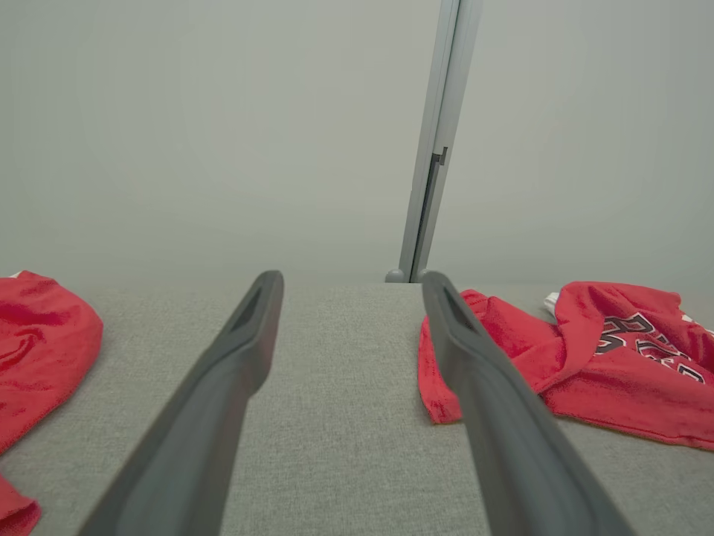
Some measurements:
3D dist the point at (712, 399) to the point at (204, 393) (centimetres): 37.5
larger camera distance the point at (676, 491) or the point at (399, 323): point at (399, 323)
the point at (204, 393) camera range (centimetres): 6.8
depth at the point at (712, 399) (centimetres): 26.9
